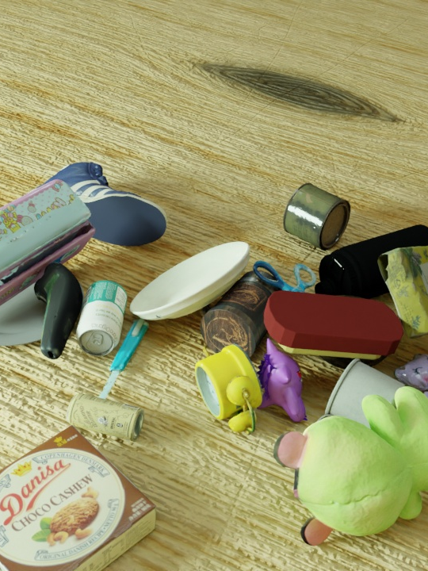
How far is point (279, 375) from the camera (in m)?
0.851
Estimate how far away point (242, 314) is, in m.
0.942
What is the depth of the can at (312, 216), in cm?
117.9
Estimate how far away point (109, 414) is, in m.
0.814
